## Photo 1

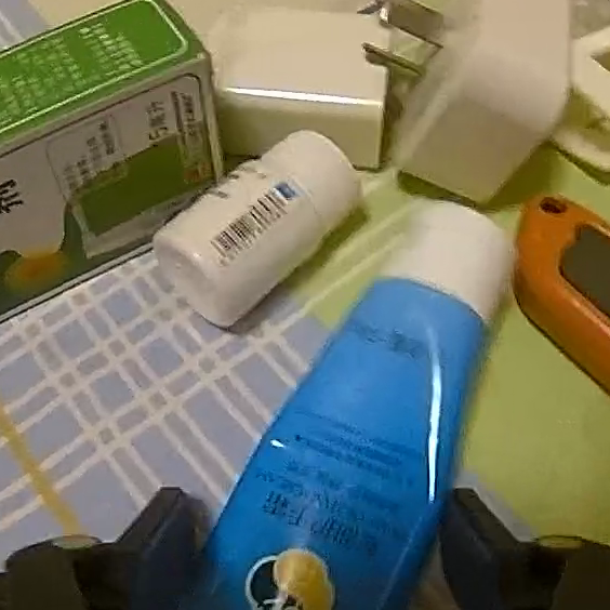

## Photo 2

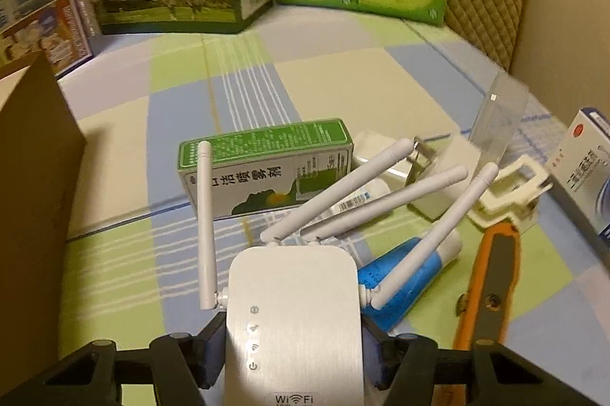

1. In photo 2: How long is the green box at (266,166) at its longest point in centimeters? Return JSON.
{"result_cm": 11.3}
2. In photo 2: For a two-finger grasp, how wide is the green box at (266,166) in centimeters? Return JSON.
{"result_cm": 5.9}
